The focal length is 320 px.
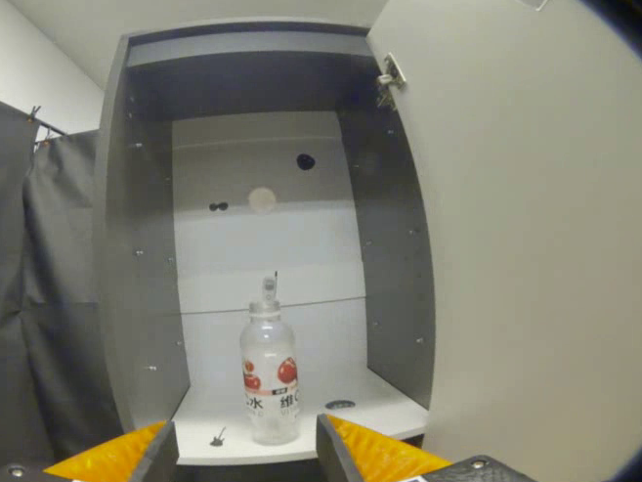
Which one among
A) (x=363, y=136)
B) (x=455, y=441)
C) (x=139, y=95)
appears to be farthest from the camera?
(x=363, y=136)

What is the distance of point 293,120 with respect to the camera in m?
0.64

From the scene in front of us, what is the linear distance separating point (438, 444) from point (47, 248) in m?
1.04

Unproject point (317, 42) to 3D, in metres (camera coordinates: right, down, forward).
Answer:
(0.018, -0.337, 0.384)

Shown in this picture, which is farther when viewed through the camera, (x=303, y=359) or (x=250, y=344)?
(x=303, y=359)

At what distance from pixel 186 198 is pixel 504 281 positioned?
554 millimetres

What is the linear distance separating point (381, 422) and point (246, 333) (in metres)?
0.24

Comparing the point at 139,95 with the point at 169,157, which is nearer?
the point at 139,95

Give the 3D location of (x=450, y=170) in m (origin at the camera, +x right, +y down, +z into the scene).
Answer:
(0.147, -0.087, 0.318)

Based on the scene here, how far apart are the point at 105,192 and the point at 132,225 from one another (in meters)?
0.09

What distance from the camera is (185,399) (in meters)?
0.45

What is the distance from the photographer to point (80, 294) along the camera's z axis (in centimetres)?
65.3

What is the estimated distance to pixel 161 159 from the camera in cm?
48.7

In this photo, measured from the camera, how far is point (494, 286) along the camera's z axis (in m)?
0.27

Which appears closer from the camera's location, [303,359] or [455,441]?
[455,441]

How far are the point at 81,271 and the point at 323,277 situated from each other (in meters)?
0.66

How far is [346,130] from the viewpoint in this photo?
62.8cm

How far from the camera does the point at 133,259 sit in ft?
1.07

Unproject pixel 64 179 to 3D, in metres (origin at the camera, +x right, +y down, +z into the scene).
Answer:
(-0.752, -0.234, 0.691)

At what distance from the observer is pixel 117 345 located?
0.25 m

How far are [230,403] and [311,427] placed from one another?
0.17 meters

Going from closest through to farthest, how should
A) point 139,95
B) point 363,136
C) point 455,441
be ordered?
point 455,441 < point 139,95 < point 363,136

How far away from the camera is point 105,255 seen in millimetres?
252
